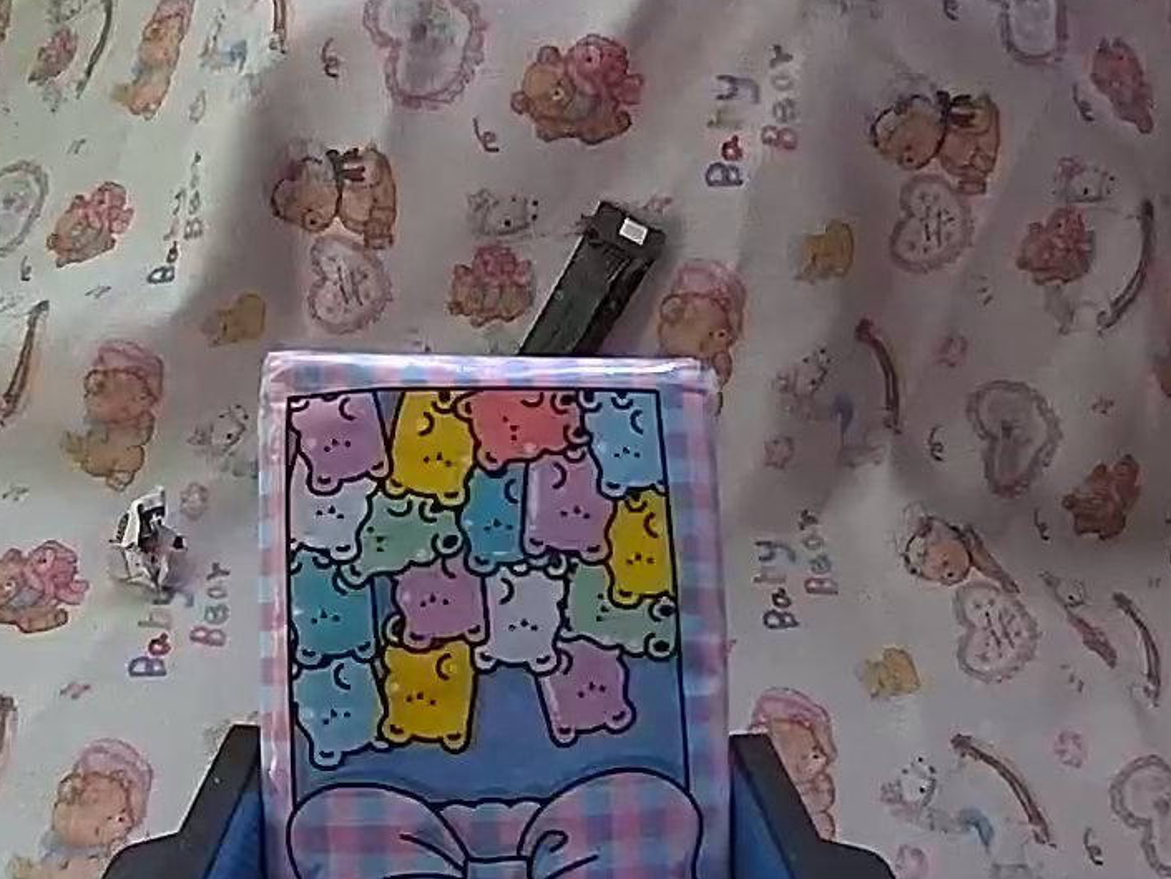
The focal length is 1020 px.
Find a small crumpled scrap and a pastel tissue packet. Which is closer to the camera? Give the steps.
Small crumpled scrap: at (150, 535), depth: about 27.2 cm
Pastel tissue packet: at (487, 643), depth: about 10.9 cm
Comparison: 10.9 < 27.2
Closer to the camera: pastel tissue packet
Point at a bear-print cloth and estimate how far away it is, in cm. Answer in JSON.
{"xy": [829, 45], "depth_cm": 23.7}
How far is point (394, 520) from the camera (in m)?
0.11
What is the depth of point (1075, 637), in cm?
25.9
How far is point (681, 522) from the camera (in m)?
0.12
